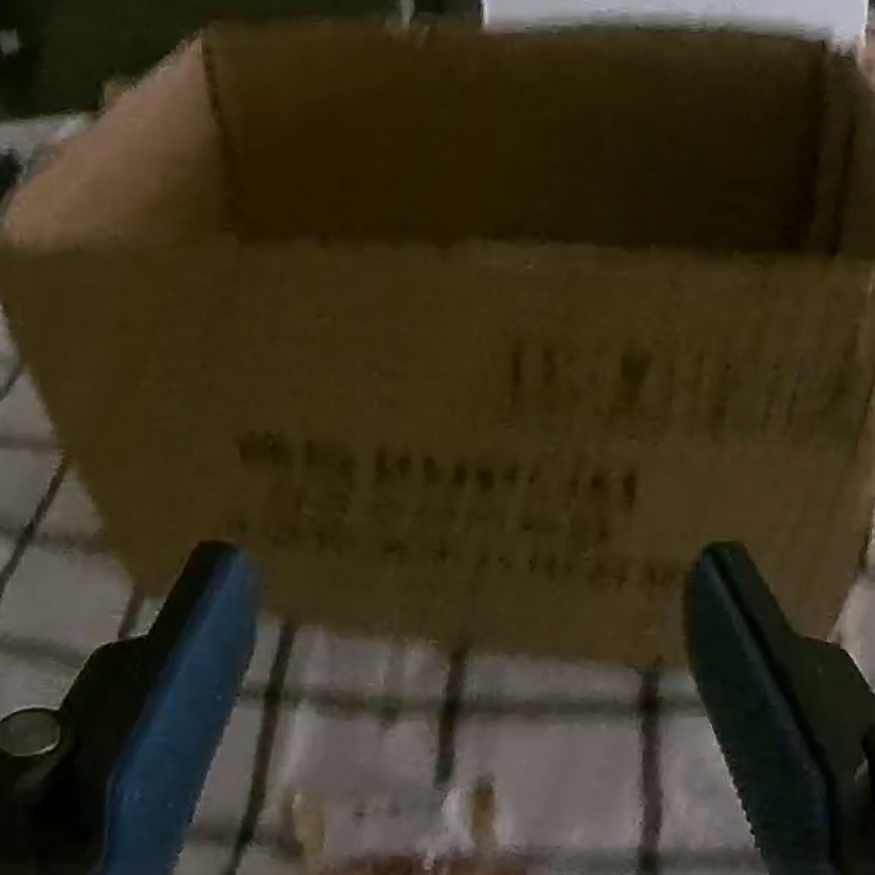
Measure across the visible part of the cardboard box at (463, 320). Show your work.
True span ≈ 20.4 cm
Opposite edges: (459, 643), (467, 27)
Span in the image = √((467 - 459)² + (643 - 27)²) = 616 px
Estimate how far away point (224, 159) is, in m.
0.344
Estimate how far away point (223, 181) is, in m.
0.346
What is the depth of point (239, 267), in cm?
19.0
